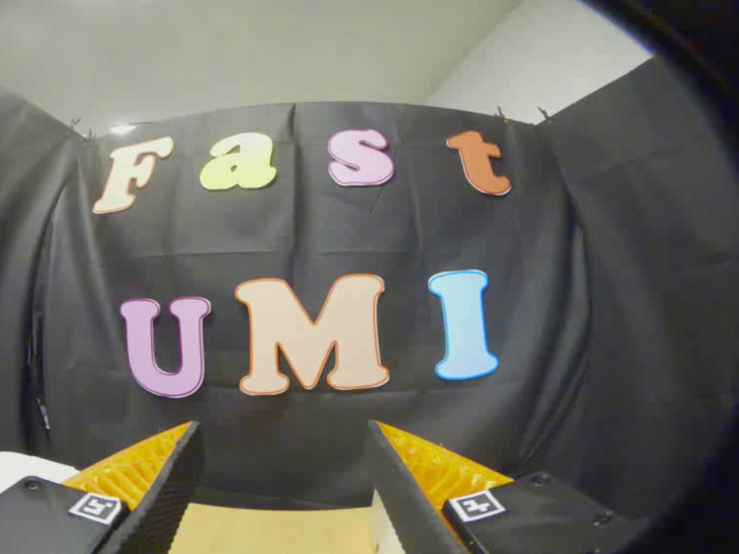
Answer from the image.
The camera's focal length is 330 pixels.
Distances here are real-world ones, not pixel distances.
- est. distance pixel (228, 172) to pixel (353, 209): 40.6 centimeters
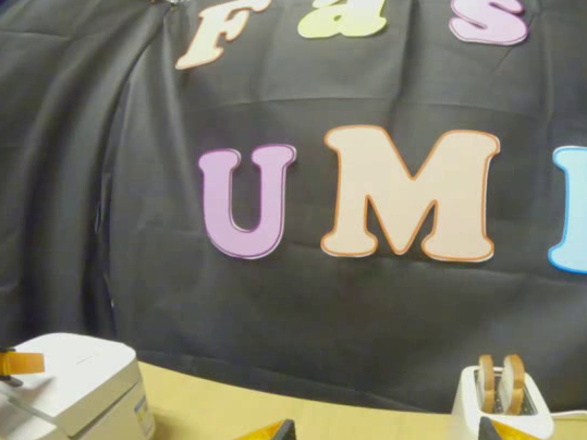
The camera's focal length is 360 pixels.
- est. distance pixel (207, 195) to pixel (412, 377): 72.8 centimeters
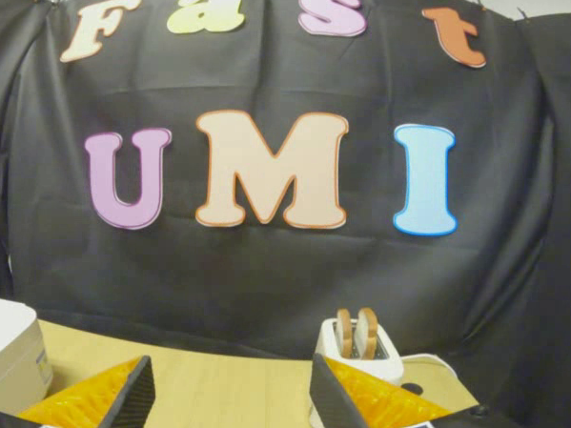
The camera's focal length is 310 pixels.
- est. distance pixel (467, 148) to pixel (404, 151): 20.5 centimeters
